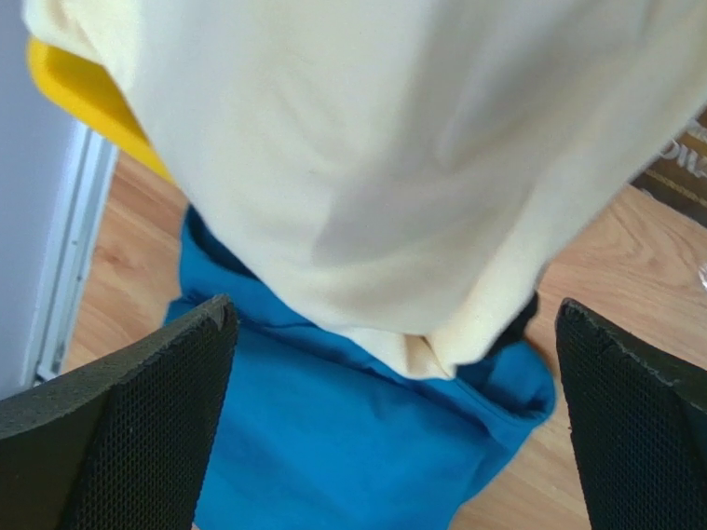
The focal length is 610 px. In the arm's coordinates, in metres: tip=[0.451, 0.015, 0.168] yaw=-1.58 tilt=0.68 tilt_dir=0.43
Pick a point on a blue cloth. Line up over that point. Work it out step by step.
Blue cloth: at (358, 449)
Going straight down, the gripper lands at: (439, 264)
Gap right in the picture: about -0.066 m
Gap up in the picture: about -0.141 m
Picture right, in the arm's axes = (cos(yaw), sin(yaw)) = (cos(-1.58), sin(-1.58)) = (-0.009, -1.000)
Picture up, in the arm's axes = (-sin(yaw), cos(yaw)) = (1.000, -0.009)
Move = gap right * picture right + gap up * picture up = -0.066 * (-0.009, -1.000) + (-0.141) * (1.000, -0.009) = (-0.140, 0.067) m
New position = tip + move = (0.451, 0.015) + (-0.140, 0.067) = (0.311, 0.082) m
Length of the move = sqrt((-0.140)^2 + 0.067^2) = 0.155 m
Lined up before moving (within 0.02 m)? 0.155 >= 0.02, so no
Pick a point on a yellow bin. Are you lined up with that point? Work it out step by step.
Yellow bin: at (73, 81)
Going straight down, the gripper lands at: (439, 264)
Gap right in the picture: about -0.199 m
Gap up in the picture: about 0.051 m
Picture right, in the arm's axes = (cos(yaw), sin(yaw)) = (cos(-1.58), sin(-1.58)) = (-0.009, -1.000)
Picture up, in the arm's axes = (-sin(yaw), cos(yaw)) = (1.000, -0.009)
Move = gap right * picture right + gap up * picture up = -0.199 * (-0.009, -1.000) + 0.051 * (1.000, -0.009) = (0.053, 0.199) m
New position = tip + move = (0.451, 0.015) + (0.053, 0.199) = (0.504, 0.214) m
Length of the move = sqrt(0.053^2 + 0.199^2) = 0.206 m
Lined up (within 0.02 m)? 0.206 >= 0.02, so no
